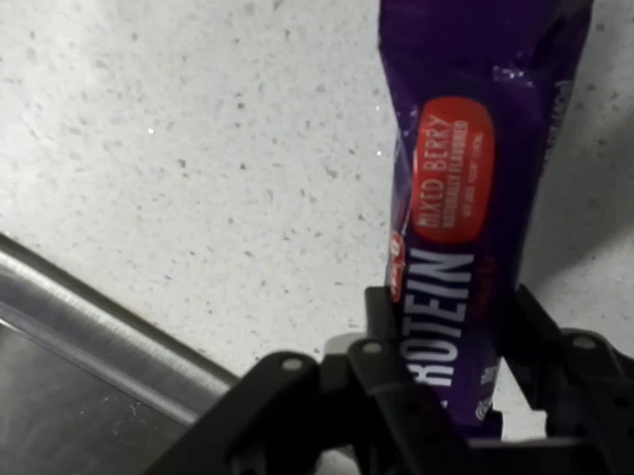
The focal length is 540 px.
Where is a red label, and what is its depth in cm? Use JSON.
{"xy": [453, 156], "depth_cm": 12.3}
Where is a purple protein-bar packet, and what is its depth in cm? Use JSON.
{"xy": [479, 56], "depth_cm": 11.4}
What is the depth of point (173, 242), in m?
0.209
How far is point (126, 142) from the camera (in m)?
0.187
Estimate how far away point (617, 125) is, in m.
0.171
